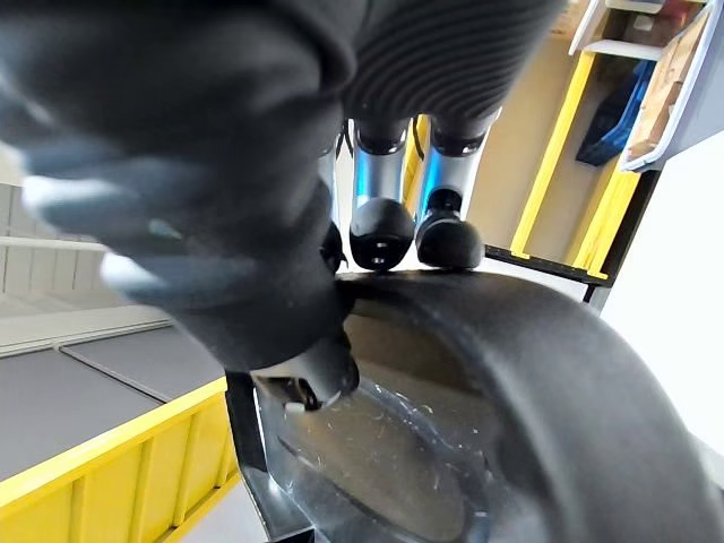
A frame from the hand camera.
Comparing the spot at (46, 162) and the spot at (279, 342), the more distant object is the spot at (279, 342).
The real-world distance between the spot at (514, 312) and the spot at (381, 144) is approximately 79 mm.
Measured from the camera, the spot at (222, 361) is 89 mm away.
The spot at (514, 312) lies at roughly 83 mm from the camera.
